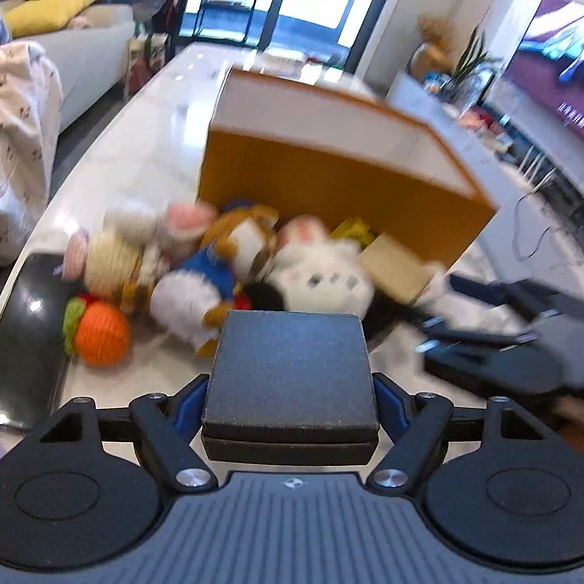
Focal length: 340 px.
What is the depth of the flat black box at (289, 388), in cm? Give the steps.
Real span ≈ 5.6 cm
Opposite edges: (208, 385), (374, 392)
Span in the image = sqrt((374 - 208)^2 + (392 - 385)^2) = 166 px
Distance = focal length * real span / span in the image = 340 * 5.6 / 166 = 11.5 cm
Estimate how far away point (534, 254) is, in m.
1.070
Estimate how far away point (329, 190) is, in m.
0.271
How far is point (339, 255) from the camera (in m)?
0.254
